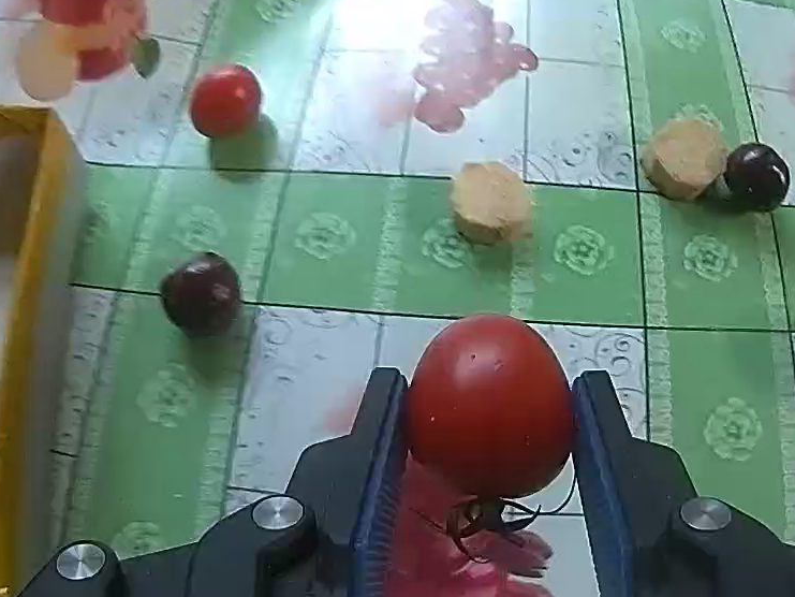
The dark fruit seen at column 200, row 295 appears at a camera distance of 21.1 cm.
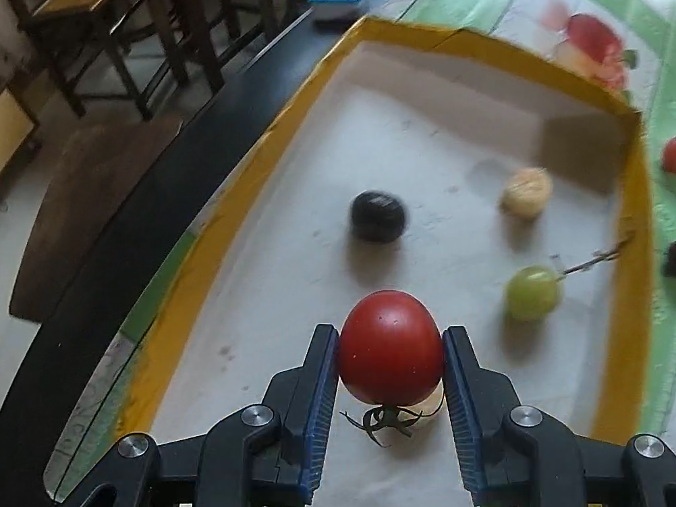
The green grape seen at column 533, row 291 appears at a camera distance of 18.1 cm.
